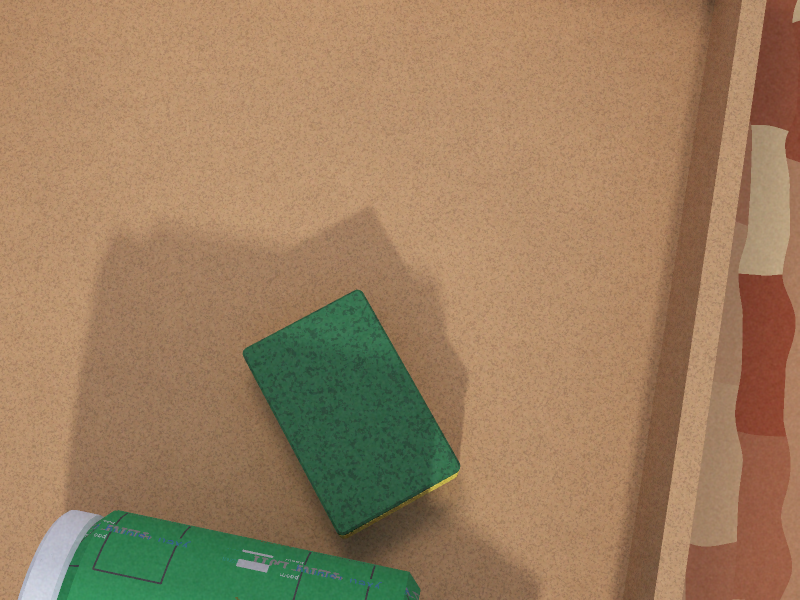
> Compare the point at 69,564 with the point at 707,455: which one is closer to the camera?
the point at 69,564
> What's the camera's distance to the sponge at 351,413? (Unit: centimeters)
roughly 55 cm
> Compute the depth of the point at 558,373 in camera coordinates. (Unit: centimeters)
roughly 58 cm
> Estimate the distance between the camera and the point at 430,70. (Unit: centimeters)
roughly 62 cm
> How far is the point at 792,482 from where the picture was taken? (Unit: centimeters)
roughly 56 cm
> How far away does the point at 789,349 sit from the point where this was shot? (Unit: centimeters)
roughly 58 cm
